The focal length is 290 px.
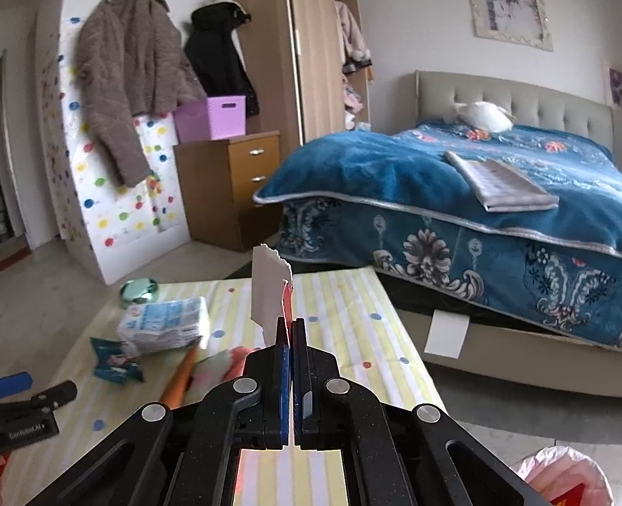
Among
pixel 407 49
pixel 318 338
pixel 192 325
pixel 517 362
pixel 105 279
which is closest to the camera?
pixel 192 325

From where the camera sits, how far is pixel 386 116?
226.6 cm

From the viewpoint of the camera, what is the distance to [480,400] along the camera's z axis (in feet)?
2.037

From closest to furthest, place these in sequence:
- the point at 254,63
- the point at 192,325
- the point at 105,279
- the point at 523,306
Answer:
the point at 192,325 → the point at 523,306 → the point at 105,279 → the point at 254,63

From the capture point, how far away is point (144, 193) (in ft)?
4.358

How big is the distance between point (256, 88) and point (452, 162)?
4.299 feet

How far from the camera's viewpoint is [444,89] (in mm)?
1843

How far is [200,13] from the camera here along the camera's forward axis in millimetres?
1168

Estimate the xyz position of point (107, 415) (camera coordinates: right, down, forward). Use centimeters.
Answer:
(-20.5, 16.7, 20.9)

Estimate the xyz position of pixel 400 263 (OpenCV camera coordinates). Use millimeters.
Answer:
(170, 20, 536)

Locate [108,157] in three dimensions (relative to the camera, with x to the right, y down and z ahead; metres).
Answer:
(-0.959, -0.464, 1.094)

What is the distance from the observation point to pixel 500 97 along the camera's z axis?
163.9cm

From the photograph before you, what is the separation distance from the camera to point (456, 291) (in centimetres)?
49.5

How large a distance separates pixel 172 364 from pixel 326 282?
0.249 meters

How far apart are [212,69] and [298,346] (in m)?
1.709

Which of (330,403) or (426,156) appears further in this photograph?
(426,156)

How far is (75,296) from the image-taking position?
3.735ft

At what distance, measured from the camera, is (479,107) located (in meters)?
1.509

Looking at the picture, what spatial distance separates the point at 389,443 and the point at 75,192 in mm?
1512

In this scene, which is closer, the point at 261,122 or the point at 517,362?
the point at 517,362

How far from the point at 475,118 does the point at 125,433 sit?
2.093 metres

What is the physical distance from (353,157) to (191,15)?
1.594m
